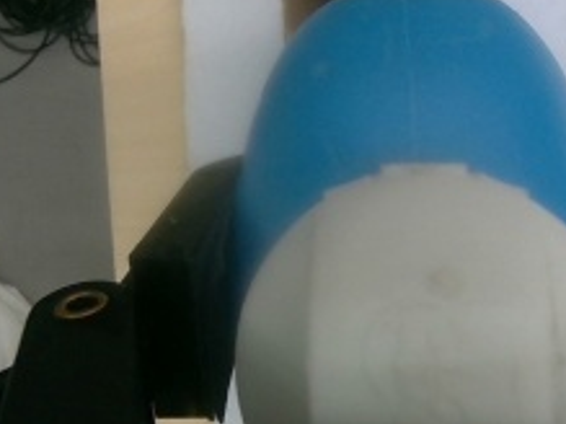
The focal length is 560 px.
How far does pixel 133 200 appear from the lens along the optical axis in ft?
1.68

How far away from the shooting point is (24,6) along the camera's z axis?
1.26 m

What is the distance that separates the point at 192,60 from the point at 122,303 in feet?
1.43

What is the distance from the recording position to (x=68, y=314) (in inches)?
2.96

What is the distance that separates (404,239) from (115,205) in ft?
1.58

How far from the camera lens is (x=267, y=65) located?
463 millimetres

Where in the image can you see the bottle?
[409, 89]

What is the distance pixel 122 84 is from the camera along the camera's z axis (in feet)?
1.68

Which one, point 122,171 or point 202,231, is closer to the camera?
point 202,231

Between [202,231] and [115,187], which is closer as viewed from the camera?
[202,231]

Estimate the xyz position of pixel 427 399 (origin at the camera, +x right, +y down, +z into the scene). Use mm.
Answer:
(14, 19, 56)

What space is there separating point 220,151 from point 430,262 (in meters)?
0.42

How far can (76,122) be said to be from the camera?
1.29m

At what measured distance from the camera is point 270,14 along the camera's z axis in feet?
1.51

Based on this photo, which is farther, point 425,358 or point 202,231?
point 202,231

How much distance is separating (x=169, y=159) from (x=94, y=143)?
2.782ft

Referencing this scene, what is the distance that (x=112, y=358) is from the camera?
67 millimetres

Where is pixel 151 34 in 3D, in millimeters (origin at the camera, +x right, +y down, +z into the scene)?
(-115, -157, 504)
